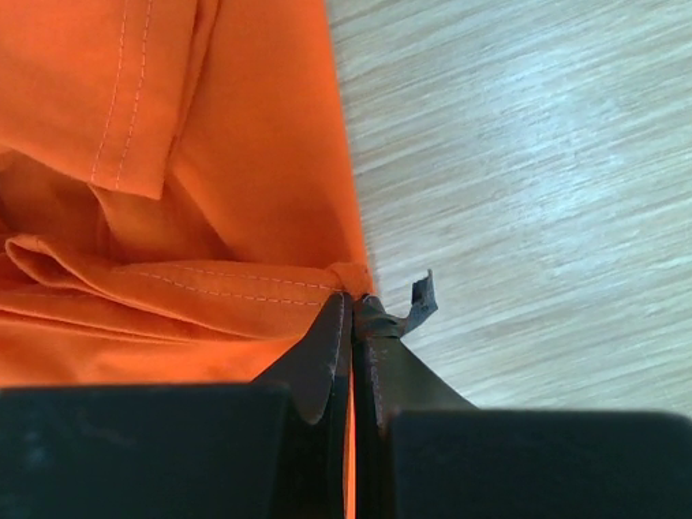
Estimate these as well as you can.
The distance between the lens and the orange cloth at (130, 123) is 6 in.
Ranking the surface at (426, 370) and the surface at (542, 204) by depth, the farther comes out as the surface at (542, 204).
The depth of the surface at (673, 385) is 8 in.
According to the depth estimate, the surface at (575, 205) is 7 in from the camera.
